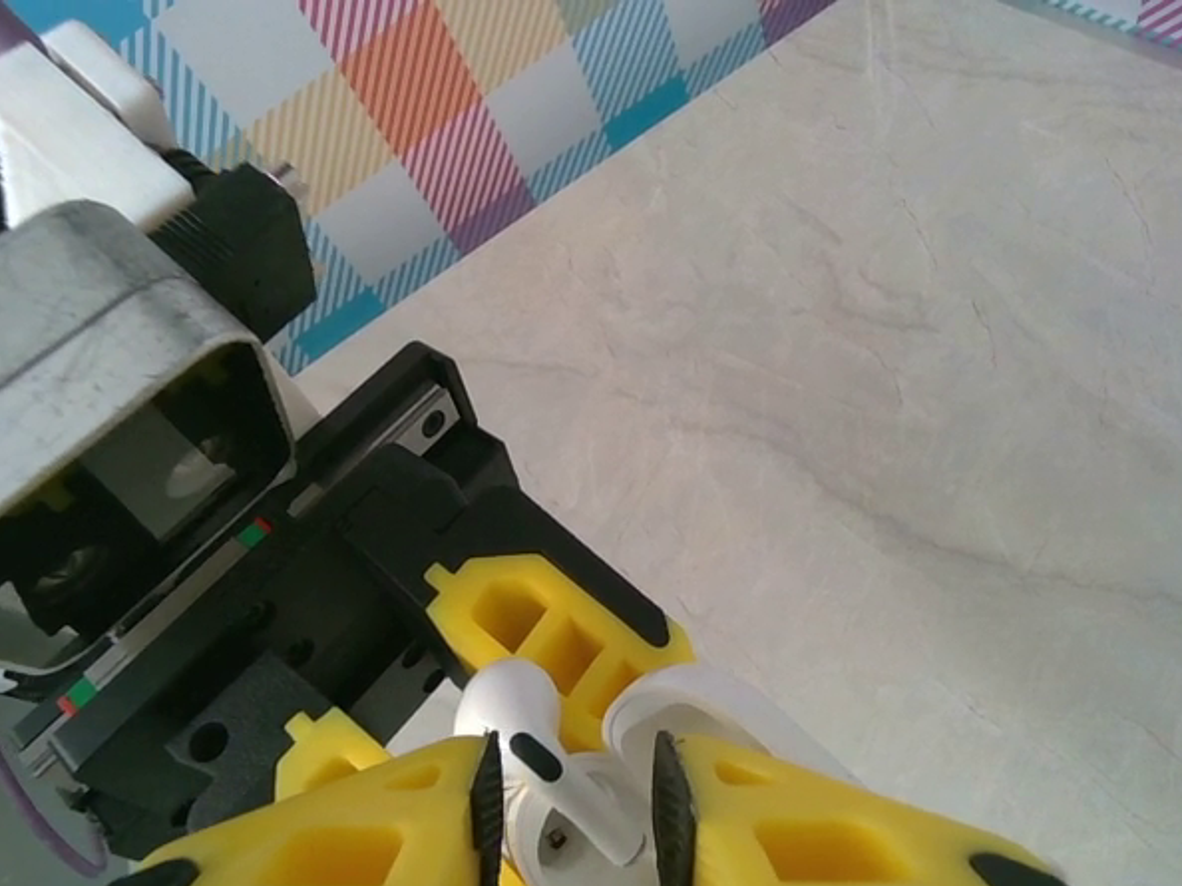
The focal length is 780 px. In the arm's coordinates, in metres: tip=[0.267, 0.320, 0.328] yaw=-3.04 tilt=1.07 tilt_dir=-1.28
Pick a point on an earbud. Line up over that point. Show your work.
Earbud: pixel (508, 697)
Spot straight below the gripper: (614, 801)
Offset right in the image ≈ -0.012 m
Offset up in the image ≈ 0.012 m
Image right, in the arm's axes = (cos(yaw), sin(yaw)) = (cos(-3.04), sin(-3.04)) = (-0.995, -0.101)
Image up, in the arm's axes = (-sin(yaw), cos(yaw)) = (0.101, -0.995)
Move = offset right × image right + offset up × image up = -0.012 × (-0.995, -0.101) + 0.012 × (0.101, -0.995) = (0.013, -0.011) m
Goal = tip + move = (0.267, 0.320) + (0.013, -0.011) = (0.280, 0.309) m
Distance to move = √(0.013² + (-0.011)²) = 0.017 m
Lined up already (within 0.02 m)? 0.017 < 0.02, so yes
